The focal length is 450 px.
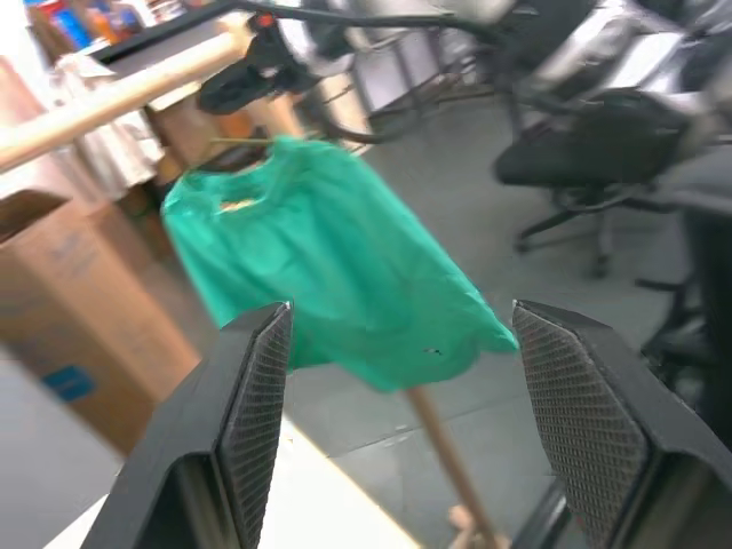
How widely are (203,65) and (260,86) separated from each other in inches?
8.42

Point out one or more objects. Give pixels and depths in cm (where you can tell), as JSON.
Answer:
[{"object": "wooden rail", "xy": [104, 97], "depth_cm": 45.1}, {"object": "shorts", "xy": [332, 276]}]

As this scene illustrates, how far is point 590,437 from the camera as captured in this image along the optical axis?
0.073 m

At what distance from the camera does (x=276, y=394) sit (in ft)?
0.284

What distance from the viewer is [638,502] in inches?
2.48

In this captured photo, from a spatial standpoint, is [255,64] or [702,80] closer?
[702,80]

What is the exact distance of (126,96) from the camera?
45.7 centimetres

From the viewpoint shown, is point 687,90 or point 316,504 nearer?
point 687,90

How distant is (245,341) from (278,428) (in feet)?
0.065

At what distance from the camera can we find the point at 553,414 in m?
0.087

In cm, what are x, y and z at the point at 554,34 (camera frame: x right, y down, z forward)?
(10.9, -14.0, 25.6)

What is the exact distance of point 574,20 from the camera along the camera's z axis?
251 millimetres

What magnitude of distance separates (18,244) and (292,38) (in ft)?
3.104

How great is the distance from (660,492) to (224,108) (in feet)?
1.203

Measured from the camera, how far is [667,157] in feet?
0.822

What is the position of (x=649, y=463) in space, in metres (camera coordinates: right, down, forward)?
(0.038, 0.025, 0.060)

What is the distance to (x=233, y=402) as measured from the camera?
6.7 centimetres

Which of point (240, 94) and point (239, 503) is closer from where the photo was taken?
point (239, 503)
